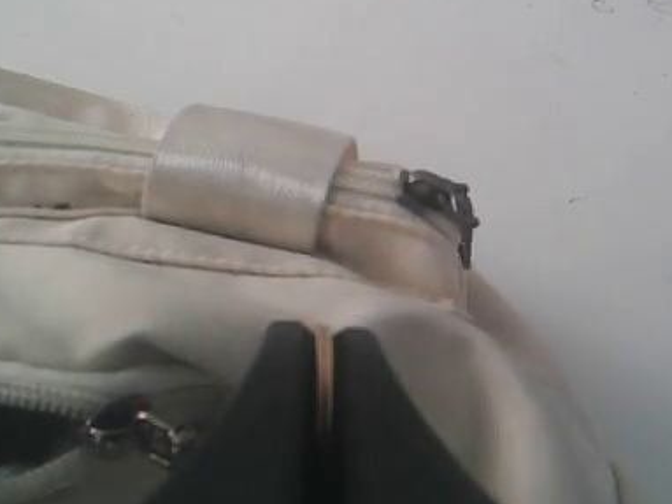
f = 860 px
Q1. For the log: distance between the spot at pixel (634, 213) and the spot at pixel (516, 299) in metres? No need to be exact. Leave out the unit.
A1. 0.05

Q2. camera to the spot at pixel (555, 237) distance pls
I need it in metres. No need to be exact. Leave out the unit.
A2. 0.32

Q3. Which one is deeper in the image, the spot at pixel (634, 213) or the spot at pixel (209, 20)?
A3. spot at pixel (209, 20)

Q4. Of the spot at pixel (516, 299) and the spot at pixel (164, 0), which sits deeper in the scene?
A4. spot at pixel (164, 0)

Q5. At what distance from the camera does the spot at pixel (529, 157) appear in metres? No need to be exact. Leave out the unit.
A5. 0.34

